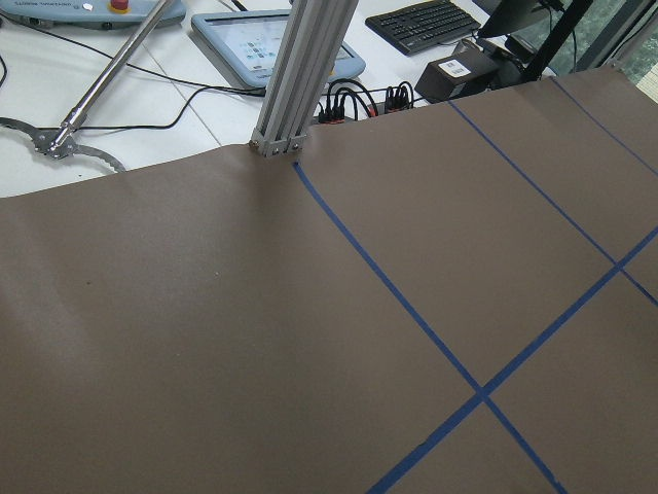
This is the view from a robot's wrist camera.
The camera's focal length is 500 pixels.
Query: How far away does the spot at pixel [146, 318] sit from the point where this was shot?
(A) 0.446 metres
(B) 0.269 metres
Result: (A) 0.446 metres
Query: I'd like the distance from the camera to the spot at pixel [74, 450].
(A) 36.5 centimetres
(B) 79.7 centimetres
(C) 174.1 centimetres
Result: (A) 36.5 centimetres
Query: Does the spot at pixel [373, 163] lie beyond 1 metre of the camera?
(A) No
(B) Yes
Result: (A) No
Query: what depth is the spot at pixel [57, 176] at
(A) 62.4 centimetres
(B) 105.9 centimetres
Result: (A) 62.4 centimetres
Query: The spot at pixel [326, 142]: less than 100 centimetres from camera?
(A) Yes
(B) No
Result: (A) Yes
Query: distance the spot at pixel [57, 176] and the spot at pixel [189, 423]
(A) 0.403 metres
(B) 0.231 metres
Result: (A) 0.403 metres
